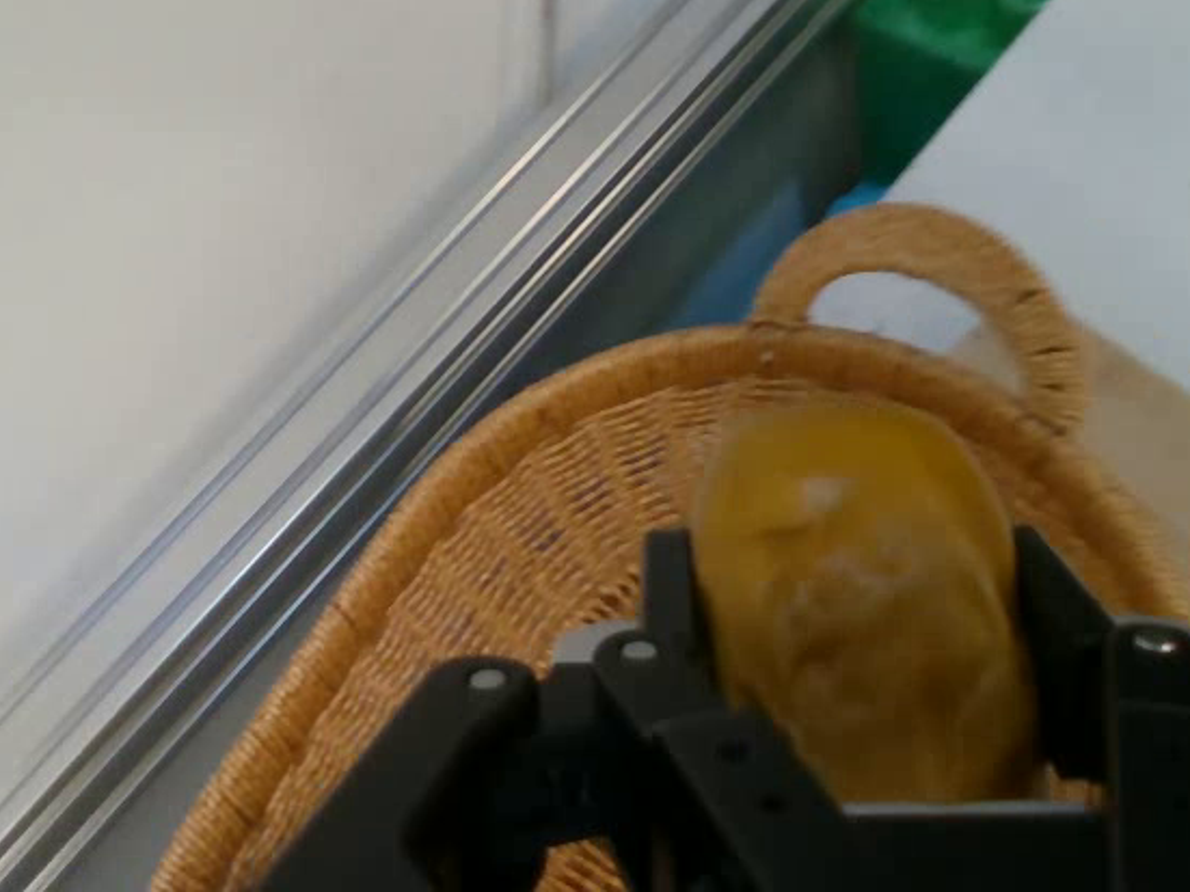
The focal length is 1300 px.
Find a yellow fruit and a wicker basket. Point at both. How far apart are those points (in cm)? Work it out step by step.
Yellow fruit: pixel (852, 545), depth: about 15.6 cm
Wicker basket: pixel (510, 547), depth: about 47.3 cm
Difference across the image: about 7.6 cm
Depth difference = 47.3 - 15.6 = 31.7 cm
Straight-line distance = sqrt(difference across the image^2 + depth difference^2) = sqrt(7.6^2 + 31.7^2) = 32.6 cm
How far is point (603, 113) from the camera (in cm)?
65.7
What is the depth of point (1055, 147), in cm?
55.8
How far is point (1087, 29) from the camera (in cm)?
58.8
